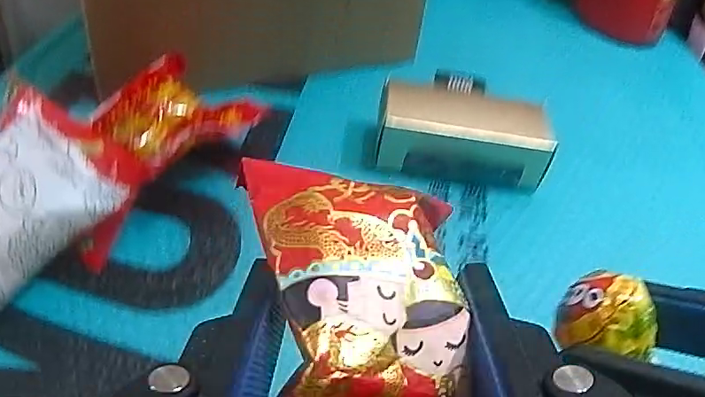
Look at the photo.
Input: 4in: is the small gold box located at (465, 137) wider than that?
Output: no
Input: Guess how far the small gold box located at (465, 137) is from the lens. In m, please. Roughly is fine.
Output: 0.29m
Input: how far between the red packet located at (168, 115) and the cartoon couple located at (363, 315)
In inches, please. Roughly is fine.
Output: 9in
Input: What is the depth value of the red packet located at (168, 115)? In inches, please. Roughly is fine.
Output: 11in
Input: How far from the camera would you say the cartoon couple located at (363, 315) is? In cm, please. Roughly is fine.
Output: 9cm
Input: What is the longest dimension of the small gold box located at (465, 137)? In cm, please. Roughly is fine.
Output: 10cm
